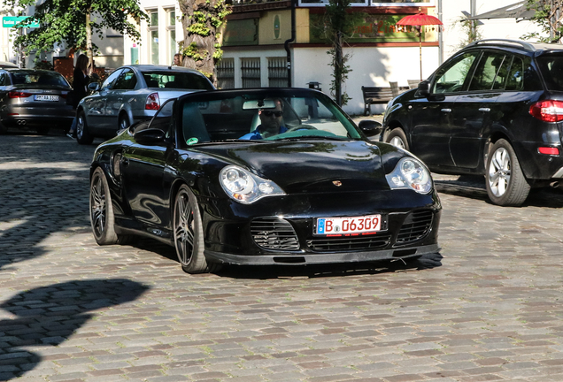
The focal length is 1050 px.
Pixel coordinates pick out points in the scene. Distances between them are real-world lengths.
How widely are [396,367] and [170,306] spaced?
6.44 ft

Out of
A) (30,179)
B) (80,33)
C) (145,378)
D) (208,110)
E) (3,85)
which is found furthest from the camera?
(80,33)

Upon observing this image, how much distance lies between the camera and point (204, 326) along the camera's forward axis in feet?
19.3

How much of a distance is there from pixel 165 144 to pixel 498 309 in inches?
122

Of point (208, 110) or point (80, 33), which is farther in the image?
point (80, 33)

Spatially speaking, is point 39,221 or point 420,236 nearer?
point 420,236

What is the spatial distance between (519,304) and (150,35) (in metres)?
39.2

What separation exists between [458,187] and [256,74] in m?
22.1

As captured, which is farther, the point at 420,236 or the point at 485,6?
the point at 485,6

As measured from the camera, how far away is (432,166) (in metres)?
12.8

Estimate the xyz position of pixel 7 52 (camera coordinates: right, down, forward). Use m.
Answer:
(-18.17, -9.19, 69.62)

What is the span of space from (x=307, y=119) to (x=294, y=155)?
0.90 m

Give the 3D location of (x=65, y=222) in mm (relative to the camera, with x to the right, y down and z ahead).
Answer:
(-2168, 316, 10562)

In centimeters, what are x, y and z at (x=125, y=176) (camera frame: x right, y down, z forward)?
(-130, -12, 876)

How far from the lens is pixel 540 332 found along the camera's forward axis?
5.68 metres

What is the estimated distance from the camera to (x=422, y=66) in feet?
113

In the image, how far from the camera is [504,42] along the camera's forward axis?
12.2m

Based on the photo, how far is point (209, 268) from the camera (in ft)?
24.7

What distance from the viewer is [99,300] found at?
22.1ft

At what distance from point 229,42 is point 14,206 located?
2507cm

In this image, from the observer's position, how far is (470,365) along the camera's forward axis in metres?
4.98

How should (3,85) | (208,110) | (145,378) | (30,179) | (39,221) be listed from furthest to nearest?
(3,85) → (30,179) → (39,221) → (208,110) → (145,378)

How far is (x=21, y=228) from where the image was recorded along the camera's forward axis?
1012cm
